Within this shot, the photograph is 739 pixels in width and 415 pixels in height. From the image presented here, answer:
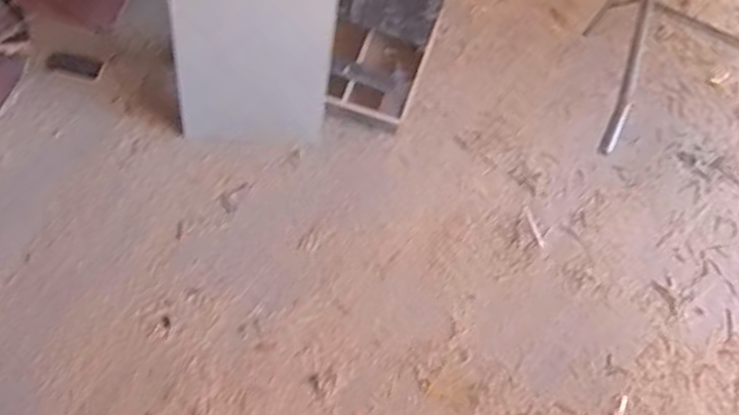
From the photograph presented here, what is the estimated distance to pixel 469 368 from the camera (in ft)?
5.539

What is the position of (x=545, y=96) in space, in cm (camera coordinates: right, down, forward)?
(52.0, -32.9, 209.8)

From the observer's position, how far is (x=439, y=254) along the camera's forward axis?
71.34 inches

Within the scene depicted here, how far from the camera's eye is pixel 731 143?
2147 mm

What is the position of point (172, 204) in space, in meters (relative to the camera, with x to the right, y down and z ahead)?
(-0.514, -0.006, 1.739)

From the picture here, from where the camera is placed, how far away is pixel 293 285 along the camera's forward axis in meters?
1.701

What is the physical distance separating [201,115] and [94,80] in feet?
1.086

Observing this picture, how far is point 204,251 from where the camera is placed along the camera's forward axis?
1703mm

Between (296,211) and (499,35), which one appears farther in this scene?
(499,35)

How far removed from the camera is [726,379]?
1809mm

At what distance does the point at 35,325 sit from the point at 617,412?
1430mm

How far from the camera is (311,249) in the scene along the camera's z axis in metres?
1.750

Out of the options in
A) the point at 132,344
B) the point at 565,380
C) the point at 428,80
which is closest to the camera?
the point at 132,344

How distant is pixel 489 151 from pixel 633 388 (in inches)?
28.95

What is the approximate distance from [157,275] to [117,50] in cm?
66.3

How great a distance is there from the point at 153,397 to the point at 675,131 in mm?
1657

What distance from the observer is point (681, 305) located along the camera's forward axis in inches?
74.03

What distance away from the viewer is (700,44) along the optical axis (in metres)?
2.256

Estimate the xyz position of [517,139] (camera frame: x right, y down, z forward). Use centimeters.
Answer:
(42.3, -19.4, 201.9)

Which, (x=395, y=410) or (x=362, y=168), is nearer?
(x=395, y=410)

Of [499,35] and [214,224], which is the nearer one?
[214,224]

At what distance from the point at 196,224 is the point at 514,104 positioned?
0.998 meters

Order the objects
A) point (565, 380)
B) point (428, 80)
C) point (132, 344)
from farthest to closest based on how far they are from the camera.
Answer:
point (428, 80) > point (565, 380) > point (132, 344)
